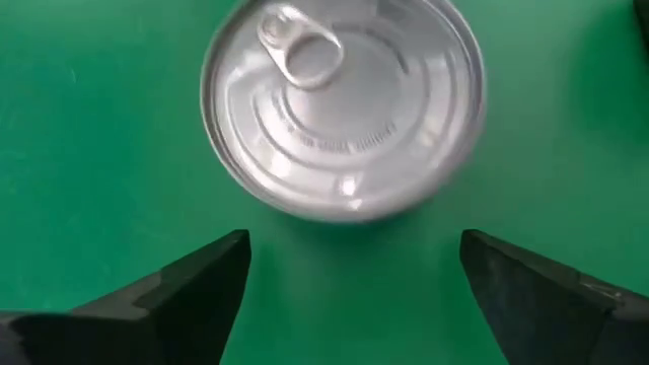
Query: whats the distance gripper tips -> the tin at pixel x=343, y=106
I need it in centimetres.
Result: 4.6
